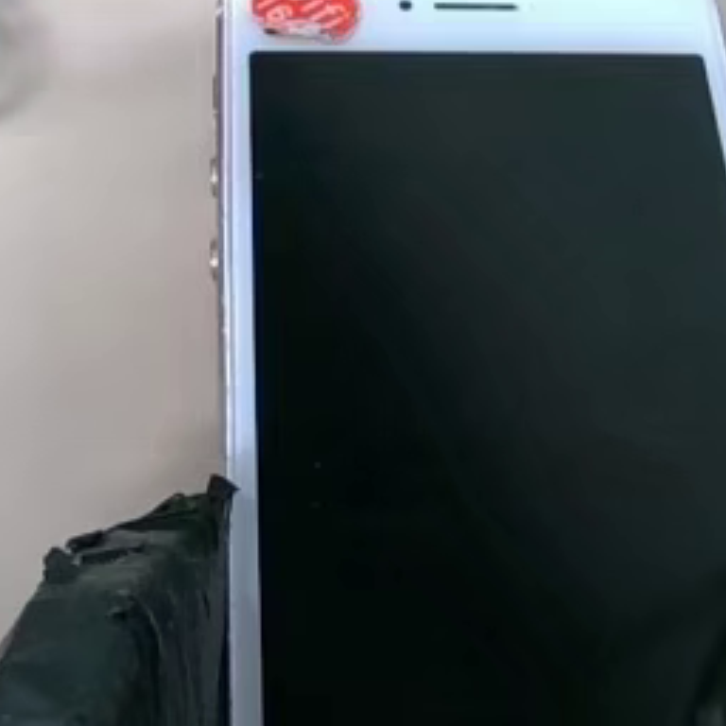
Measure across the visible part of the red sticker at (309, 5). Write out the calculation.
Real size: about 1.2 cm
Edge pixels: (253, 5), (358, 5)
Size in pixels = 358 - 253 = 105 px
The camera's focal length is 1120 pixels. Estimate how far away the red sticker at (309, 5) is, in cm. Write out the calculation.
Depth = focal length * real size / size in pixels = 1120 * 1.2 / 105 = 12.8 cm
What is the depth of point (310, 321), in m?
0.107
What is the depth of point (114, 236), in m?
0.123
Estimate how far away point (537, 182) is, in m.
0.118
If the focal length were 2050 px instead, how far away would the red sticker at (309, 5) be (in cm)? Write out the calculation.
Depth = focal length * real size / size in pixels = 2050 * 1.2 / 105 = 23.4 cm
